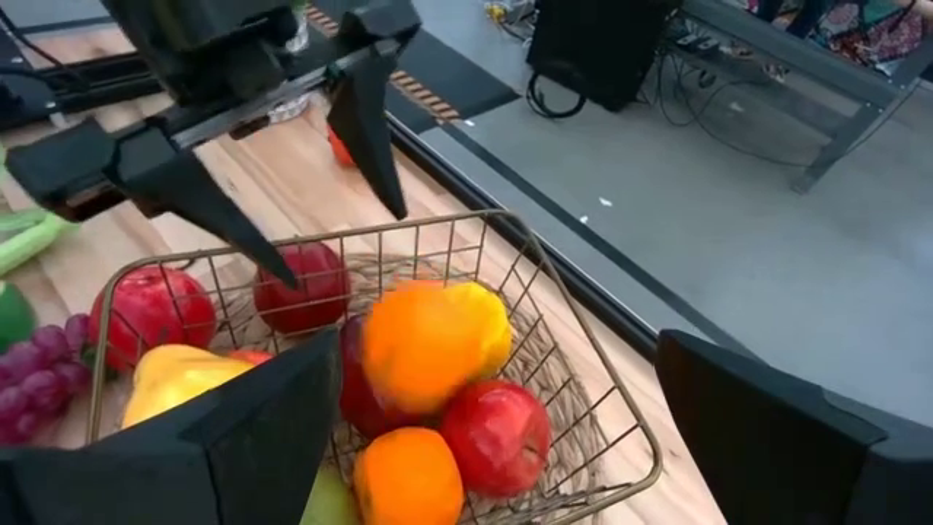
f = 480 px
Do I correct left or right to get aligned with the orange fruit at <432, 343>? -> left
What is the depth gap between the gripper fingertips and the orange fruit at <432, 343>, along the approach direction only? Roughly is fine. Don't use digits. -> eight inches
